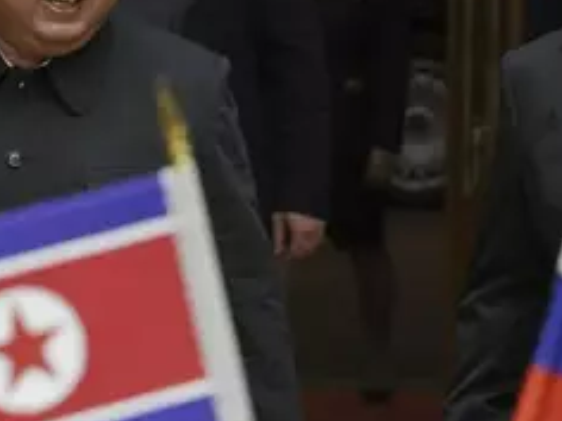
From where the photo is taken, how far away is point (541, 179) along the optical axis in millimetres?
3550

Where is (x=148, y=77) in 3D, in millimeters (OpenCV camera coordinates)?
(-147, -148, 3251)

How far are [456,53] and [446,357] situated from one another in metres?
1.18

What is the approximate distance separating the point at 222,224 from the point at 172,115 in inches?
22.9

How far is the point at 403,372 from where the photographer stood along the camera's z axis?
29.6 feet

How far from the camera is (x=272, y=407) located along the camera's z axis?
3.28m

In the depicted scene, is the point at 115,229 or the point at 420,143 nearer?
the point at 115,229

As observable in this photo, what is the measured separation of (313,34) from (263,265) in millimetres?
2427

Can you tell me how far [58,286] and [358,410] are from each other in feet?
18.2

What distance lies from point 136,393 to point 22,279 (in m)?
0.16

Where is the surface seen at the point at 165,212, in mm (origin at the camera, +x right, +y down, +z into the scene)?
(-110, 2, 2803)

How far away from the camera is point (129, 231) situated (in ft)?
9.25

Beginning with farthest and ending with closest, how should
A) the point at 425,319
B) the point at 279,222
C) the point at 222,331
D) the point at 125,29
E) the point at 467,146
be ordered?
1. the point at 425,319
2. the point at 467,146
3. the point at 279,222
4. the point at 125,29
5. the point at 222,331

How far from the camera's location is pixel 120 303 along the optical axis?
111 inches

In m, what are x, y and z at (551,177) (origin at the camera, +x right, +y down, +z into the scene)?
(0.33, -0.04, 3.54)

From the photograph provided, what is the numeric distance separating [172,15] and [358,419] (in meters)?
4.13

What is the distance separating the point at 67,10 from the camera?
3185 millimetres

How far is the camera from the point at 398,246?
12234mm

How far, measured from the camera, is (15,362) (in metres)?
2.83

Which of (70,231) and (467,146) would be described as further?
(467,146)

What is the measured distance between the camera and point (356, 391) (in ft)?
28.2

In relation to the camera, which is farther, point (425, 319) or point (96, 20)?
point (425, 319)

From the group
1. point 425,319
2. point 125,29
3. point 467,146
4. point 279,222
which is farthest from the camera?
point 425,319
